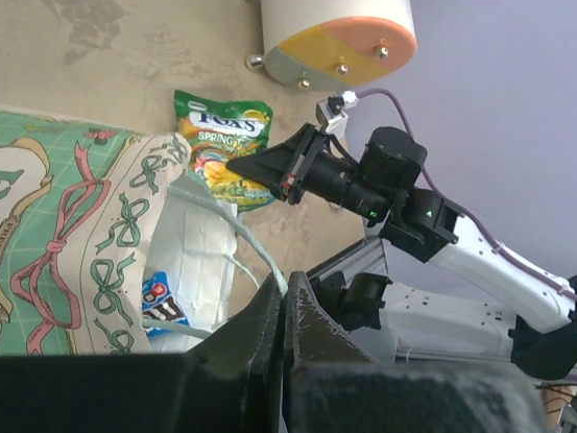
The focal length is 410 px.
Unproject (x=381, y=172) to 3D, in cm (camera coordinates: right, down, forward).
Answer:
(10.8, -5.1, 46.4)

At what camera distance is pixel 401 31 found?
57.3 cm

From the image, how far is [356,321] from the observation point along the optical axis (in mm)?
668

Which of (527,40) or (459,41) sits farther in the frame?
(459,41)

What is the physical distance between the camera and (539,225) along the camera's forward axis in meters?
0.751

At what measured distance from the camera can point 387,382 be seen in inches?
1.24

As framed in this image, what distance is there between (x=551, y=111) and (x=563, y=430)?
559 millimetres

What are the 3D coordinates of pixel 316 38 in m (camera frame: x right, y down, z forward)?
(0.041, -0.255, 0.572)

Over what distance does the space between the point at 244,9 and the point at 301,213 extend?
369mm

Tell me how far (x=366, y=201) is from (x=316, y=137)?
0.105 meters

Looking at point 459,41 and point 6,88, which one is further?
point 459,41

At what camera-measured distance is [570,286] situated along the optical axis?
0.508 m

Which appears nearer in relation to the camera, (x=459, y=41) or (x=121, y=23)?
(x=121, y=23)

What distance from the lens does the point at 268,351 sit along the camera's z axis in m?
0.078

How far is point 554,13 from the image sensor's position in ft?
2.193

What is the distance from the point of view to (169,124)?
1.822 ft

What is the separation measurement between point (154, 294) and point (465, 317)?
445 millimetres
